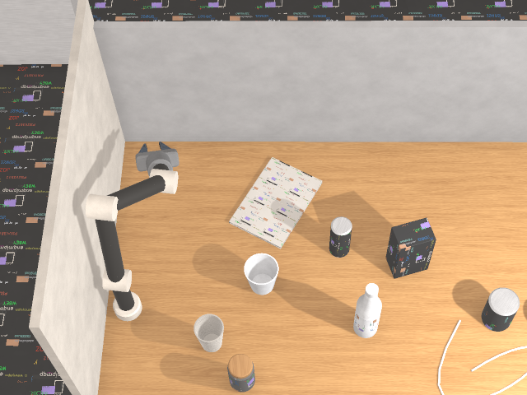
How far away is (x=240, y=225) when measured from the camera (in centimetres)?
252.0

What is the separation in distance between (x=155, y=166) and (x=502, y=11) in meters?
2.112

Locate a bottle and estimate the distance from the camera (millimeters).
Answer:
(367, 312), 2235 millimeters

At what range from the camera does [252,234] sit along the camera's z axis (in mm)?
2515

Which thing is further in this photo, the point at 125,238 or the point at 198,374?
the point at 125,238

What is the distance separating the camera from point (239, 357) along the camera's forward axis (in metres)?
2.233

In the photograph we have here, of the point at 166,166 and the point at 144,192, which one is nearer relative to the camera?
the point at 144,192

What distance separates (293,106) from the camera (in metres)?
2.507

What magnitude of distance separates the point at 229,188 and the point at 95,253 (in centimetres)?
46.6

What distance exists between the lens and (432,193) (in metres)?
2.562

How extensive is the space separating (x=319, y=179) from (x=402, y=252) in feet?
1.228

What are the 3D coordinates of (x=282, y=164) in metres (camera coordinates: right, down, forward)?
(0.051, -0.089, 2.608)

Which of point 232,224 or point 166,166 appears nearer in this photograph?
point 166,166

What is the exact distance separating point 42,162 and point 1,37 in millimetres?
518

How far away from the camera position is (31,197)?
11.441 ft

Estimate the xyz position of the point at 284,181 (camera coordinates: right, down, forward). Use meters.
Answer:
(0.057, -0.044, 2.582)

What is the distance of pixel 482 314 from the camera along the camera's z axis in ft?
7.742

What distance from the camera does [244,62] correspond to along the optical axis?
2349mm
